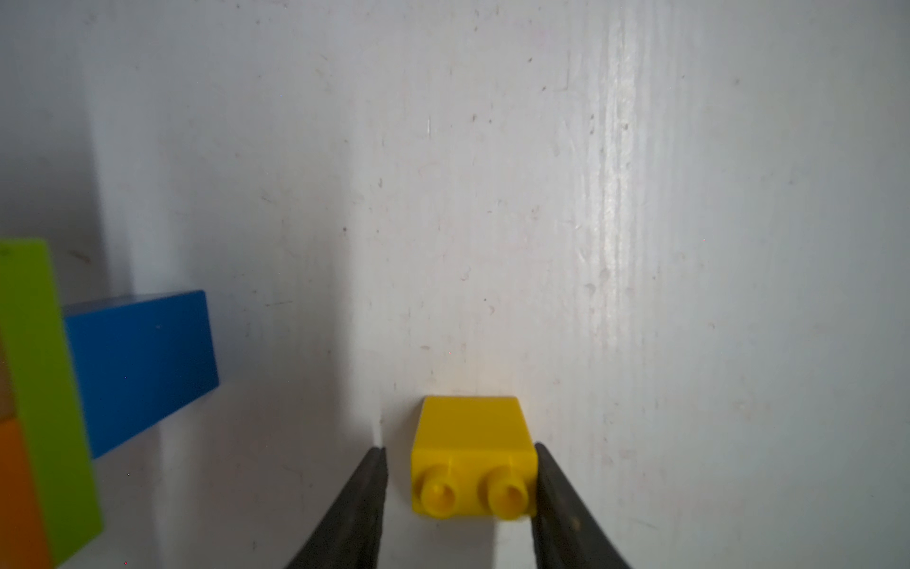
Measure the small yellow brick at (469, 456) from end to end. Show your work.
Actual span ≈ 3.1 cm
Endpoints: (411, 456), (537, 458)
Span in pixels = √((537 − 411)² + (458 − 456)²) = 126 px
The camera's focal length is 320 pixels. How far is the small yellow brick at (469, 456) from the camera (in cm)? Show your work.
Distance from the camera = focal length × actual span / span in pixels = 320 × 3.1 / 126 = 7.9 cm
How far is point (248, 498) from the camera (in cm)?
11.4
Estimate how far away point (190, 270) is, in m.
0.106
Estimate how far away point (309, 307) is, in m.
0.106
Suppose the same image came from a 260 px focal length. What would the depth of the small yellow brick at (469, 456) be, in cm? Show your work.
Distance from the camera = focal length × actual span / span in pixels = 260 × 3.1 / 126 = 6.4 cm
